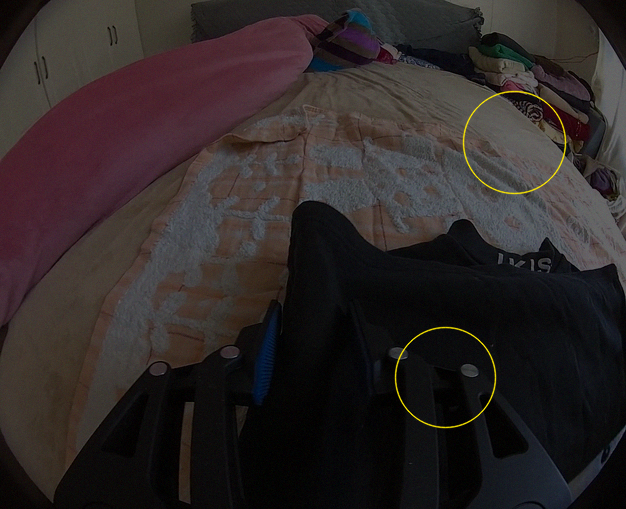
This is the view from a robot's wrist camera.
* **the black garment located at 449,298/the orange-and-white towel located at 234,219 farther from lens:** the orange-and-white towel
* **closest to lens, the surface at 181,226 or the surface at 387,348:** the surface at 387,348
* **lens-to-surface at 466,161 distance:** 0.259 meters
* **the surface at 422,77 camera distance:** 0.740 meters
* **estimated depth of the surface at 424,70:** 0.891 meters
